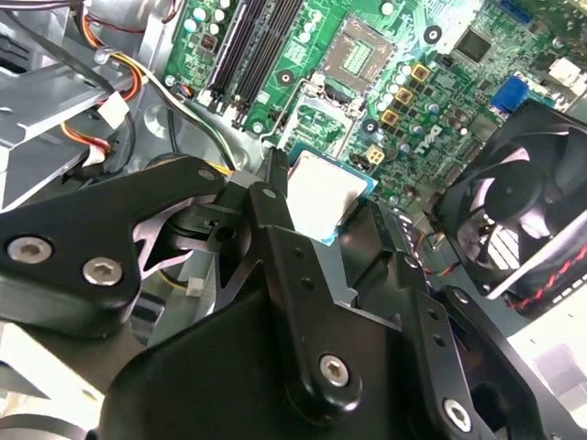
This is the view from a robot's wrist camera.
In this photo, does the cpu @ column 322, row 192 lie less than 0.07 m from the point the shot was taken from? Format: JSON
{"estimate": false}

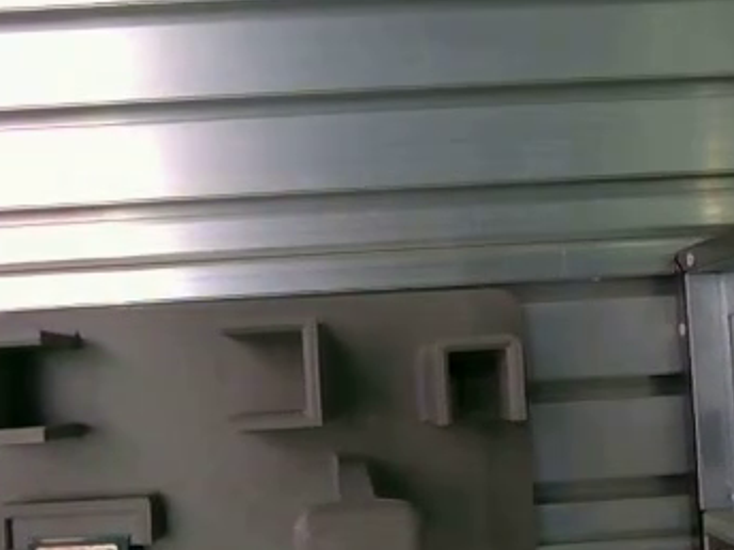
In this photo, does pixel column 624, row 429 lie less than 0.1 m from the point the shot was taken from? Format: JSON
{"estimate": false}

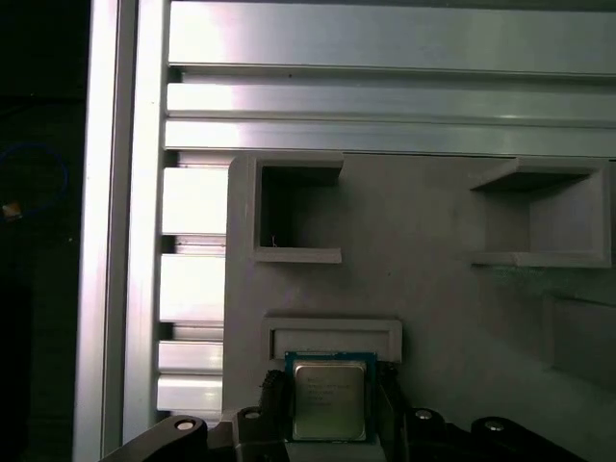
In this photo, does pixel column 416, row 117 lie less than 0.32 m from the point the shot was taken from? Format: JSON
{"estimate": true}

